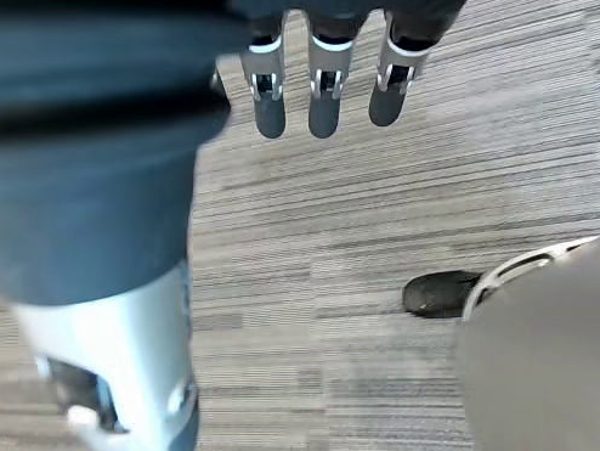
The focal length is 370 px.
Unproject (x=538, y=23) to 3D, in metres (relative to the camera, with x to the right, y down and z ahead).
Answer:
(0.354, -0.299, 0.540)

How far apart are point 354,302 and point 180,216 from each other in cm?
53.1

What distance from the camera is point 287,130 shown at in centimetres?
64.5

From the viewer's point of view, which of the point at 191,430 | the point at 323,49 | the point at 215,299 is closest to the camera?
the point at 191,430

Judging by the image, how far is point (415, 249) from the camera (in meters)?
0.556

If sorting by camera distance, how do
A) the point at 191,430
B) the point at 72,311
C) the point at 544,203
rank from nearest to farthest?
the point at 72,311, the point at 191,430, the point at 544,203

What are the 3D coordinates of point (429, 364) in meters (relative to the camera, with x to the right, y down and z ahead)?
(0.186, 0.199, 0.529)

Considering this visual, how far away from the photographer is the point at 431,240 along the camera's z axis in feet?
1.806

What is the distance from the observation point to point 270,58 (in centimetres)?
13.8

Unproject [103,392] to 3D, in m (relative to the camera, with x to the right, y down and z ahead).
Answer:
(-0.039, 0.033, 0.073)

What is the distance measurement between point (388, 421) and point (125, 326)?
56.2 cm

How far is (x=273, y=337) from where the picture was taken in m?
0.610

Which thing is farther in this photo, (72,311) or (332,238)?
(332,238)

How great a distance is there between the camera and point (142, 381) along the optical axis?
0.074 meters

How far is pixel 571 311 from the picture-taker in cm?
15.5

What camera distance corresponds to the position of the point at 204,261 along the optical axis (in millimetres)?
668

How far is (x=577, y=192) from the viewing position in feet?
1.640

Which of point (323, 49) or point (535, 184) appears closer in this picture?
point (323, 49)

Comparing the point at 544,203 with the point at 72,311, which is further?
the point at 544,203

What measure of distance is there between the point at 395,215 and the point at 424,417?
11.53 inches

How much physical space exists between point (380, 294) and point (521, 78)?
0.382 m

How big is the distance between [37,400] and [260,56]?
934mm

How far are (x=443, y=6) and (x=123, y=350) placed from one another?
3.75 inches
